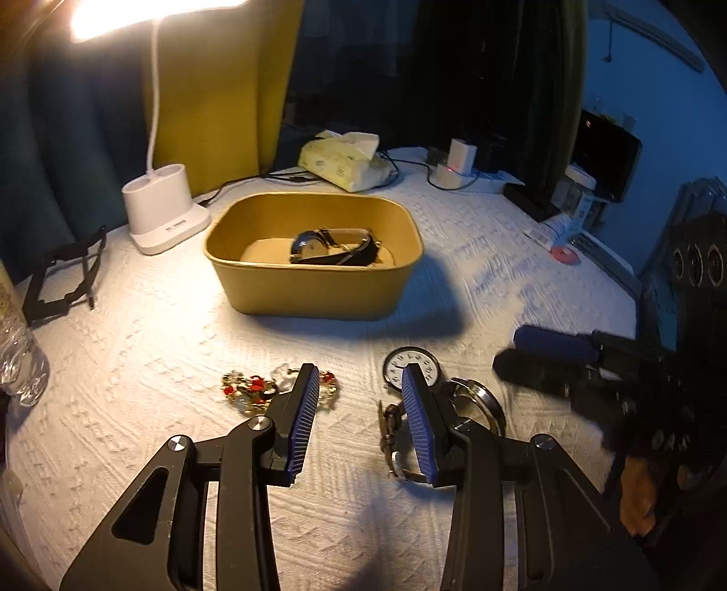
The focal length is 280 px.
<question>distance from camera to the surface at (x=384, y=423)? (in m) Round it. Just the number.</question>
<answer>0.15</answer>
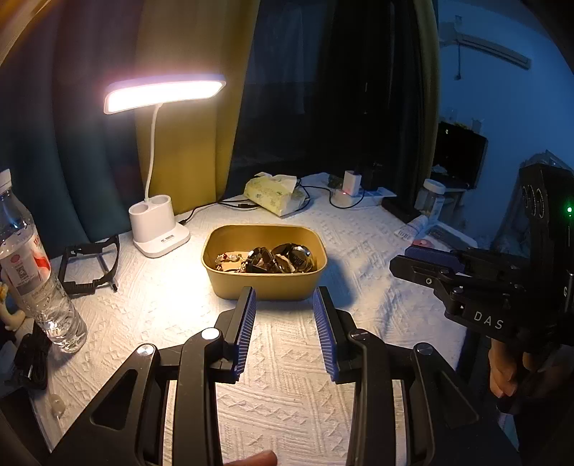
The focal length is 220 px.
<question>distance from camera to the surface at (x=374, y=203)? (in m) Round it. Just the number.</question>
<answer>0.58</answer>
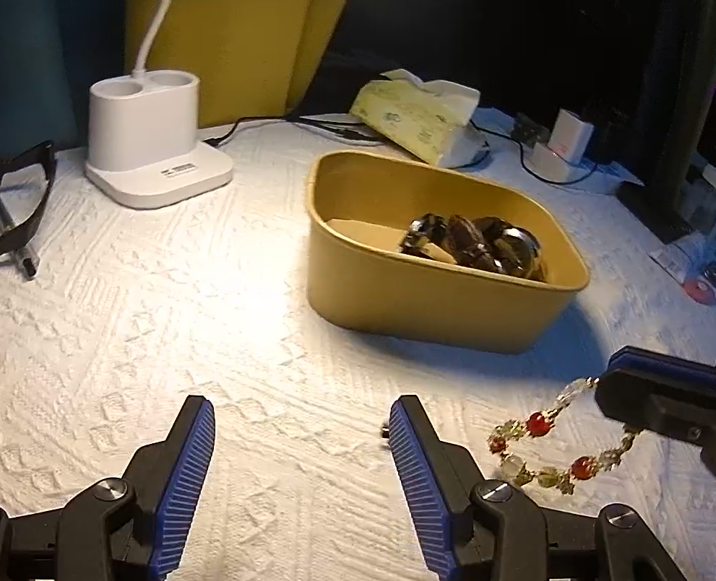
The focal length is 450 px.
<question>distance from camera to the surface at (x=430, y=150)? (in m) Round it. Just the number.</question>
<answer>0.41</answer>
